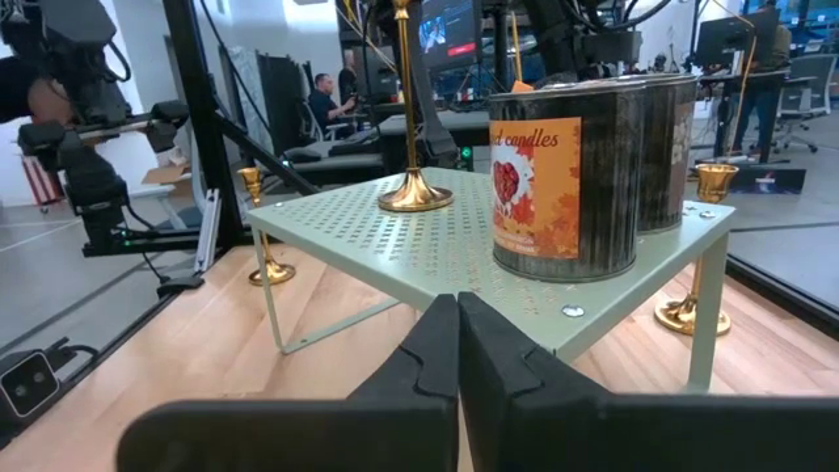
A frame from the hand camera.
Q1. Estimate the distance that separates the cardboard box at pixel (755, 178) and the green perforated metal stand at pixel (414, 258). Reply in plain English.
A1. 444.2 cm or so.

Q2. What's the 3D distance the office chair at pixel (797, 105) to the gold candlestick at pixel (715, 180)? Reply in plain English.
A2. Straight line: 527.2 cm.

